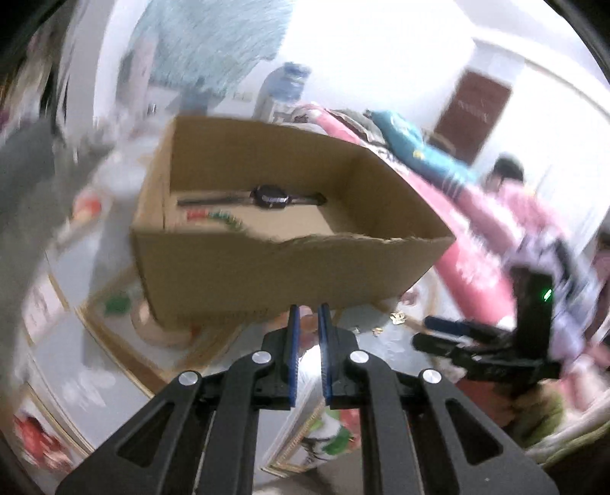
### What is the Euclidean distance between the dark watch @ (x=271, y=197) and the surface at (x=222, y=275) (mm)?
~203 mm

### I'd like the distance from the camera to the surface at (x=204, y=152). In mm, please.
Looks like 263 mm.

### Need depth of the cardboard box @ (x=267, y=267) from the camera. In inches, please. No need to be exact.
6 in.

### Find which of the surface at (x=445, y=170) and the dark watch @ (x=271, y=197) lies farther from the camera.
The farther one is the surface at (x=445, y=170).

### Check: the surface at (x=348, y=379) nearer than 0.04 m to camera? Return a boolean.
false

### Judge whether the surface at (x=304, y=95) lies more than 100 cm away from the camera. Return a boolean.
true

